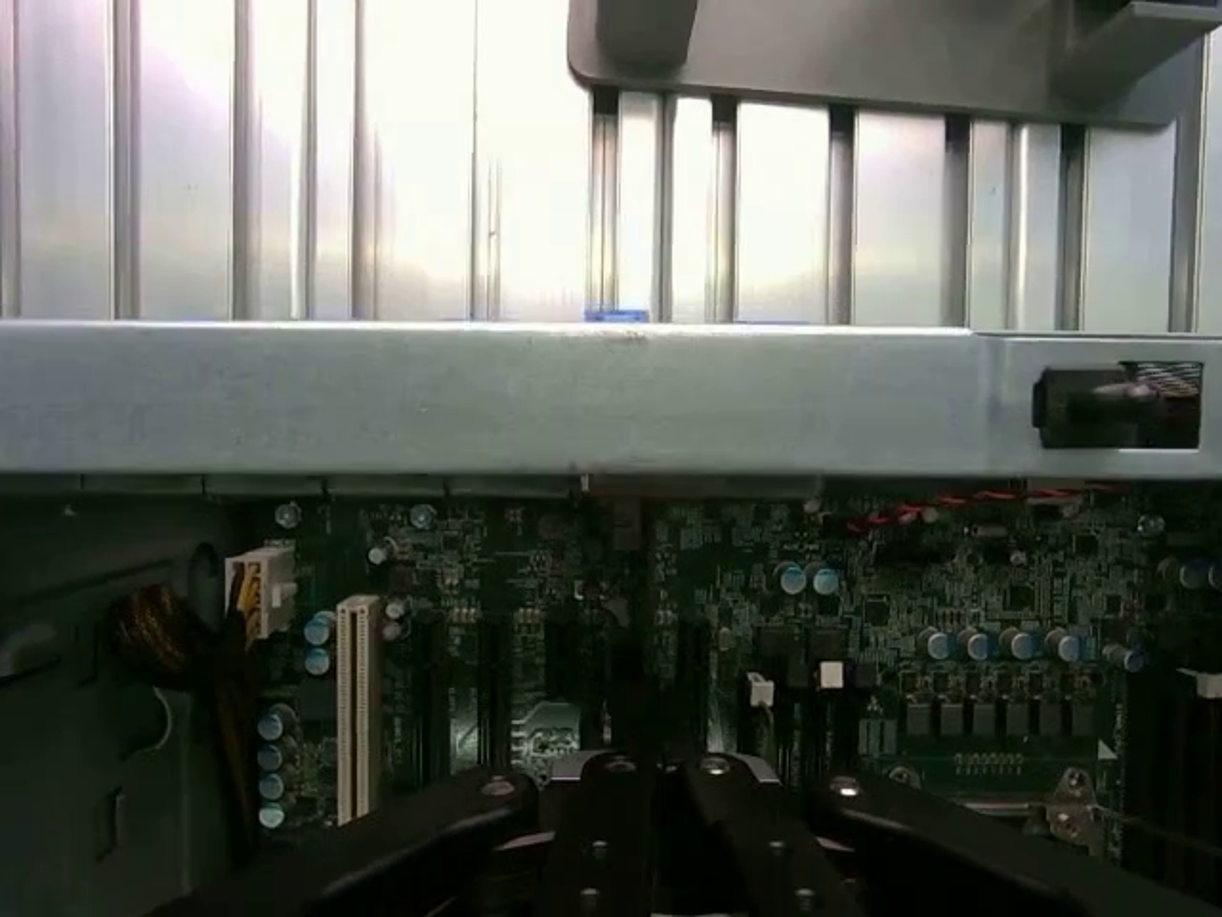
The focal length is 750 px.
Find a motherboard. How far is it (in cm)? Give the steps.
Location: (948, 639)
Endpoints: (261, 654), (1141, 672)
Size in the image = sqrt((1141 - 261)**2 + (672 - 654)**2) = 880 px
True size ~ 27.7 cm
Depth = focal length * true size / size in the image = 750 * 27.7 / 880 = 23.6 cm
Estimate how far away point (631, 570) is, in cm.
23.4
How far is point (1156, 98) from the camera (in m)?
0.25
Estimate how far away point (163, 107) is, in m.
0.24
